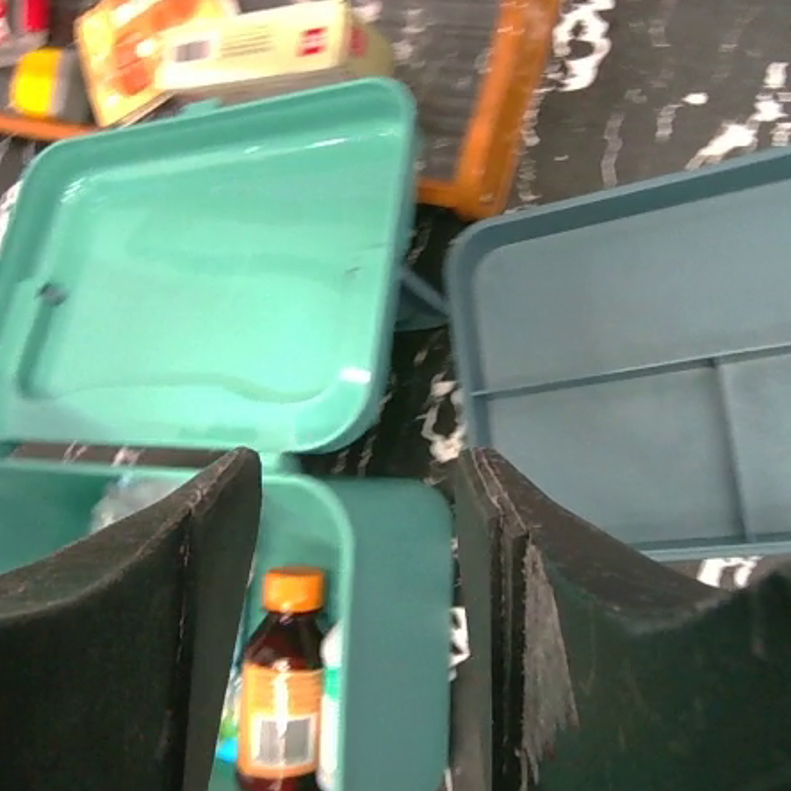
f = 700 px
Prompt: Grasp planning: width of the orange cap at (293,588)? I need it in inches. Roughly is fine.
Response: Probably around 1 in.

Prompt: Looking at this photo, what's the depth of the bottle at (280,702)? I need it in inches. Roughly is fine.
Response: Approximately 12 in.

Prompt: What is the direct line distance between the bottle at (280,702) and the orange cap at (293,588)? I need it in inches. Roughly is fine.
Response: 2 in

